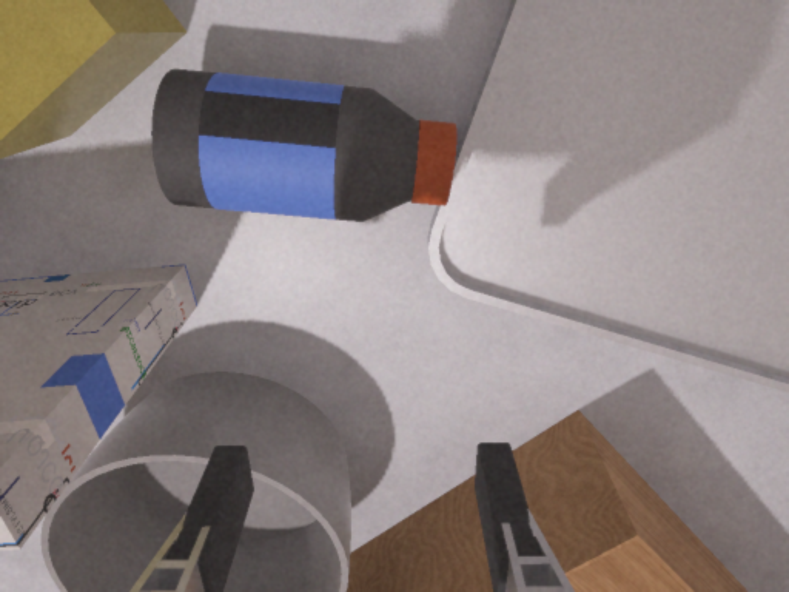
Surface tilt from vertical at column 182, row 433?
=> 2 degrees
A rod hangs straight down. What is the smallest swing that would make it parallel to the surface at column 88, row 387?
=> 0 degrees
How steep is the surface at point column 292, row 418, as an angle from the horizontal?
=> 83 degrees
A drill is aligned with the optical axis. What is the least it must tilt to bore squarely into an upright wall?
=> 63 degrees
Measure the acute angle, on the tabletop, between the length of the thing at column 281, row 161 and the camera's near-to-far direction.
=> 85 degrees
